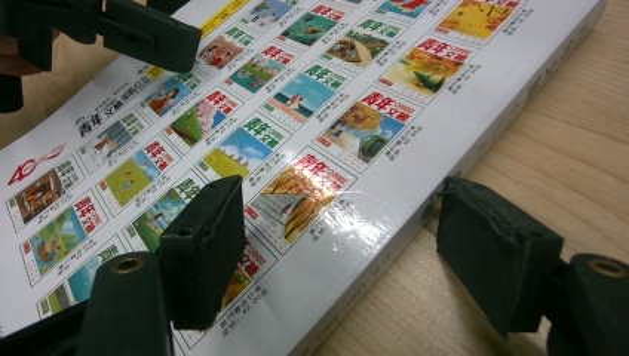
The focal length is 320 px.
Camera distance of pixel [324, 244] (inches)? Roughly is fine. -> approx. 4 in
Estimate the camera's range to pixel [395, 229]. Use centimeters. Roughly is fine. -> approx. 10 cm
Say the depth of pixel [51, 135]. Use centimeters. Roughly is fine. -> approx. 17 cm
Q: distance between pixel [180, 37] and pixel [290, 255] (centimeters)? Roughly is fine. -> approx. 12 cm
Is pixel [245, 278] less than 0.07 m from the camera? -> no
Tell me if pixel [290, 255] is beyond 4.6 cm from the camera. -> yes
